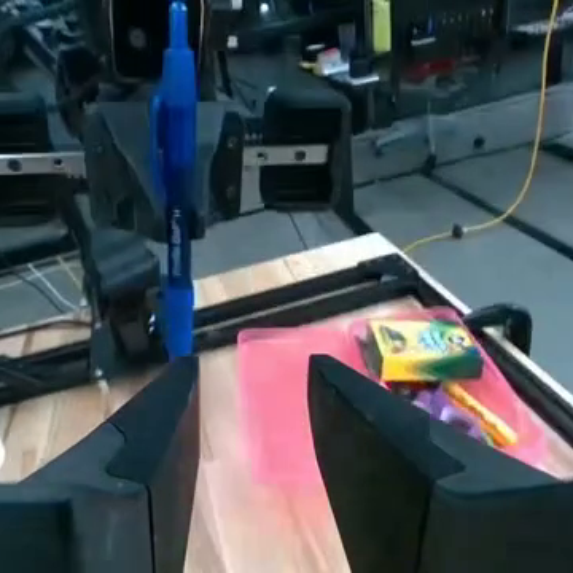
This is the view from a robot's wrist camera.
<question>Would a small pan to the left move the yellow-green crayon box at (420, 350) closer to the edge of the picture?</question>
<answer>yes</answer>
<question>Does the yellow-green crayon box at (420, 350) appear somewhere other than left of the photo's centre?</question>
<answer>yes</answer>
